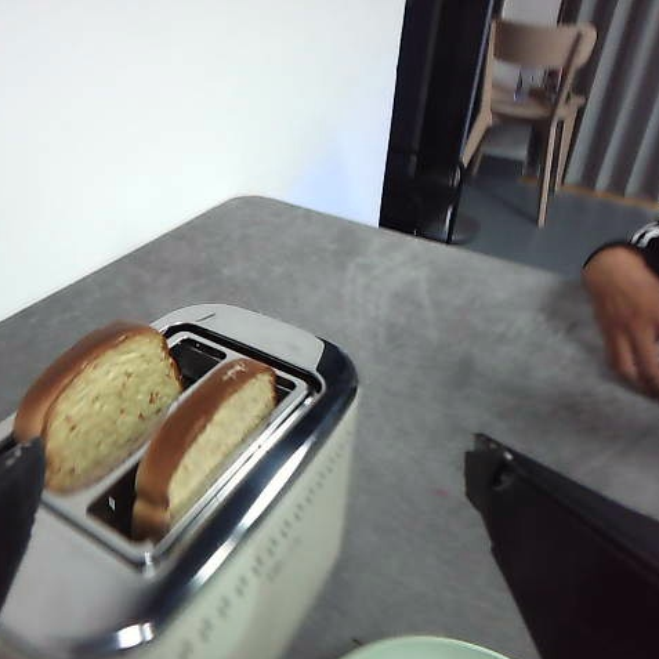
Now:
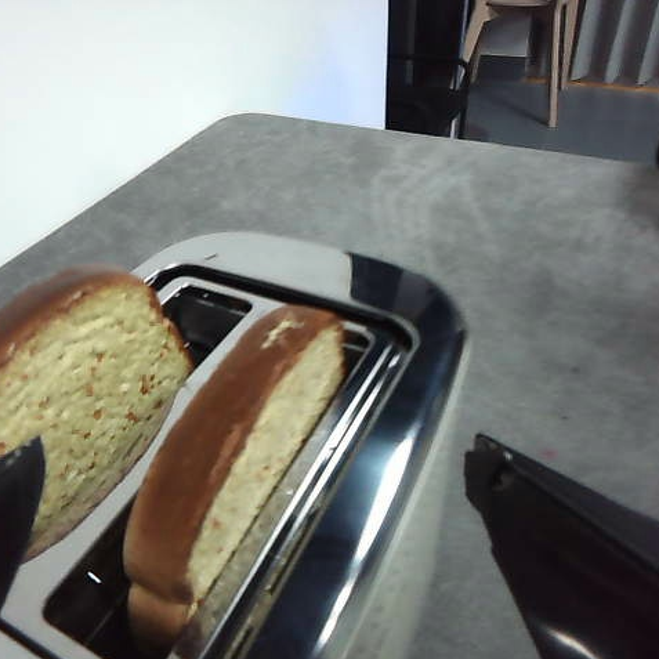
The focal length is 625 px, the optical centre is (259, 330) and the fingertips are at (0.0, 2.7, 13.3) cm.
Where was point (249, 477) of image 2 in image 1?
[206, 448]
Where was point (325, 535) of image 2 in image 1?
[244, 492]
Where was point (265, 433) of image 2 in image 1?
[218, 426]
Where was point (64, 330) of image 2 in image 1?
[112, 357]
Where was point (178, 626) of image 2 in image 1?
[158, 522]
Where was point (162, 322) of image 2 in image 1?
[167, 359]
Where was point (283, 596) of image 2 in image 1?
[215, 521]
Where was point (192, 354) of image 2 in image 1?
[184, 383]
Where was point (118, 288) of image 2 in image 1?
[145, 335]
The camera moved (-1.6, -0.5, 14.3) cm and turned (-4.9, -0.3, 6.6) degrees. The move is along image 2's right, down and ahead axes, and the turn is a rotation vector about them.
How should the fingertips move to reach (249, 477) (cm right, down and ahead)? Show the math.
Same point in image 1: (206, 448)
Lens distortion: small
Corrected for the turn = (206, 448) rotated by (4.9, 0.3, -6.6) degrees = (221, 398)
Parallax in y = 398 − 477 = -79 px
Pixels from centre = 398 − 330 = 68 px
Depth = (focal length × move down − pixels from centre × move ahead) / parallax = (625 × (-0.5) − 68 × 14.3) / (-79) = (-312.5 − 972.4) / (-79) = -1284.9 / (-79) = 16.3 cm
Right of the camera = (x − centre x) × depth / focal length = (249 − 259) × 16.3 / 625 = -0.3 cm
Down from the camera = (y − centre y) × depth / focal length = (477 − 330) × 16.3 / 625 = 3.8 cm
Offset = (right, down, depth) − fingertips = (-0.3, 3.8, 16.3) − (0.0, 2.7, 13.3) = (-0.3, 1.1, 3.0) cm
Between the fingers? no
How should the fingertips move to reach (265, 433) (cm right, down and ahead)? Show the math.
Same point in image 1: (218, 426)
Lens distortion: small
Corrected for the turn = (218, 426) rotated by (4.9, 0.3, -6.6) degrees = (230, 376)
Parallax in y = 376 − 433 = -57 px
Pixels from centre = 376 − 330 = 46 px
Depth = (focal length × move down − pixels from centre × move ahead) / parallax = (625 × (-0.5) − 46 × 14.3) / (-57) = (-312.5 − 657.8) / (-57) = -970.3 / (-57) = 17.0 cm
Right of the camera = (x − centre x) × depth / focal length = (265 − 259) × 17.0 / 625 = 0.2 cm
Down from the camera = (y − centre y) × depth / focal length = (433 − 330) × 17.0 / 625 = 2.8 cm
Offset = (right, down, depth) − fingertips = (0.2, 2.8, 17.0) − (0.0, 2.7, 13.3) = (0.2, 0.1, 3.7) cm
Between the fingers? no
